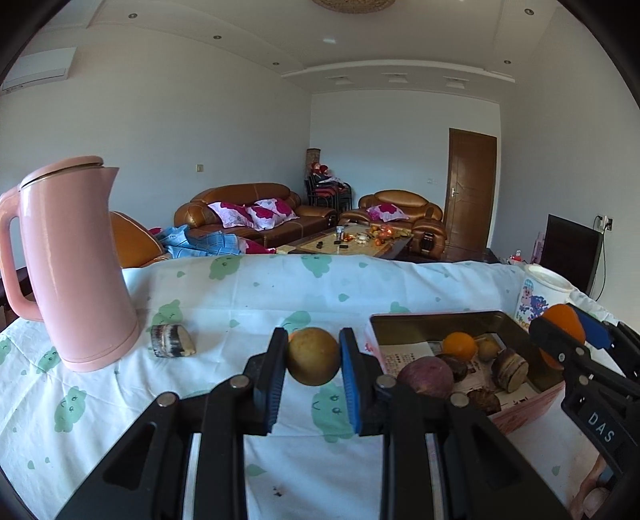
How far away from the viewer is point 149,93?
1557mm

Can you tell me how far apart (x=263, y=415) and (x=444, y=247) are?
136.21 inches

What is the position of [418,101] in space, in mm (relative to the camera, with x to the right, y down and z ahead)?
(1874, -3062, 3258)

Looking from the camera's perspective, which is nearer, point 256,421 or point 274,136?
point 256,421

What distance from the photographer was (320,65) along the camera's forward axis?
2.828m

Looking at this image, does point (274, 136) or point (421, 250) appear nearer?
point (421, 250)

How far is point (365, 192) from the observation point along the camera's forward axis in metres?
4.226

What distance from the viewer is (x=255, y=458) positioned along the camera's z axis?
13.8 cm

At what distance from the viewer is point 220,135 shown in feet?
8.528

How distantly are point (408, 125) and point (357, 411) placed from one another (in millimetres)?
4651

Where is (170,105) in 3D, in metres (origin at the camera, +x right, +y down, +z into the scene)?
(-1.541, -1.819, 1.849)

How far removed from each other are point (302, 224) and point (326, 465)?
112.46 inches

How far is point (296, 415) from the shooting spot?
18.2 cm

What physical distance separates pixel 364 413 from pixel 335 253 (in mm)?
1579

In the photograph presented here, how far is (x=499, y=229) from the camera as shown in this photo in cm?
312.3

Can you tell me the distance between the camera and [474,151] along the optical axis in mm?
3152

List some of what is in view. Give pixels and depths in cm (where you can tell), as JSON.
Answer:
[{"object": "round brownish fruit", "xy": [313, 356], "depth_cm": 10.1}, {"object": "table", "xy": [119, 408]}, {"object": "pink tin", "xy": [528, 403]}]

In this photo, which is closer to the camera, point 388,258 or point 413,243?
point 388,258
